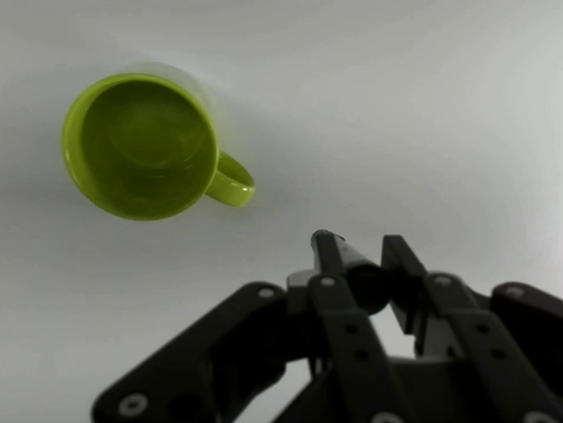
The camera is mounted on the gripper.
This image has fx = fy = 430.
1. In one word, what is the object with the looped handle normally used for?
Drinking
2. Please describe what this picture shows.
The picture shows a yellow-green mug on a pale surface, viewed from above, with a black robotic gripper holding a slim cylindrical object nearby.
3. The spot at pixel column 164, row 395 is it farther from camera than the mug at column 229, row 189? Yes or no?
no
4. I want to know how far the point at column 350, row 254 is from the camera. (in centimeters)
17 cm
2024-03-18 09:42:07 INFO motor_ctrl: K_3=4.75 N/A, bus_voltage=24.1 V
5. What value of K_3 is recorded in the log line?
The log line records K_3 as 4.75 N/A.
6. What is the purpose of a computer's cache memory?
Cache memory stores frequently used data so that the processor can access it more quickly.
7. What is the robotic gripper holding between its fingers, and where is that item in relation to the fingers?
A slim cylindrical object, between the fingers
